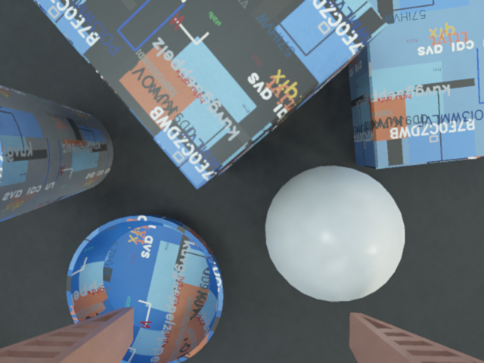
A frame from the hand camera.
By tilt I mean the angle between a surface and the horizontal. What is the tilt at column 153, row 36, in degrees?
0 degrees

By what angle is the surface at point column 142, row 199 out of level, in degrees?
0 degrees

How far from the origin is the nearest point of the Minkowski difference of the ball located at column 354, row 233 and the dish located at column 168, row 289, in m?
0.026 meters

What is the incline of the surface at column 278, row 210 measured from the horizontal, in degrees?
67 degrees

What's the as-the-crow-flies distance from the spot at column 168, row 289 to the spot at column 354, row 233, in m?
0.107 meters

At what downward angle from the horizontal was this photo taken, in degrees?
83 degrees

